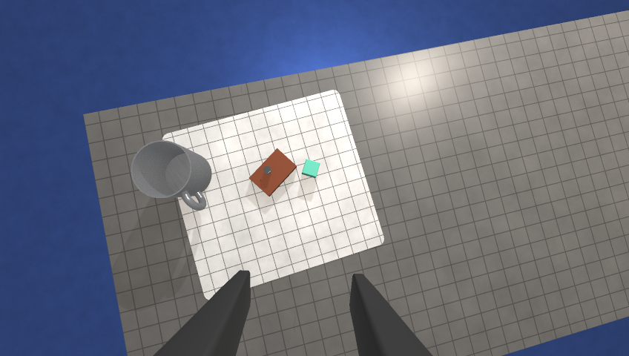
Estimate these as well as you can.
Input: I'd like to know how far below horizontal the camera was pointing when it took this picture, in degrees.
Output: 84
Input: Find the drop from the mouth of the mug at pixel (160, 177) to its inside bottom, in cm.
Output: 7.5
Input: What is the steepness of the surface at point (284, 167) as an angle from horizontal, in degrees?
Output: 0
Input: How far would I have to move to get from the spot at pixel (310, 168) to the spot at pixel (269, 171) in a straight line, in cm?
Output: 6.1
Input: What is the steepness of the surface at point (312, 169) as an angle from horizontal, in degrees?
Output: 0
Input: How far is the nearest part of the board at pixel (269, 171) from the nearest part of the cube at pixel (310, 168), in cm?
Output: 1.0
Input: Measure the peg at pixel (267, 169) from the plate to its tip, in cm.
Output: 1.3
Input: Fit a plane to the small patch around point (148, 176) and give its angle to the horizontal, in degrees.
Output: 89
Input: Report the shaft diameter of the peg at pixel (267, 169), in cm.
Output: 1.1
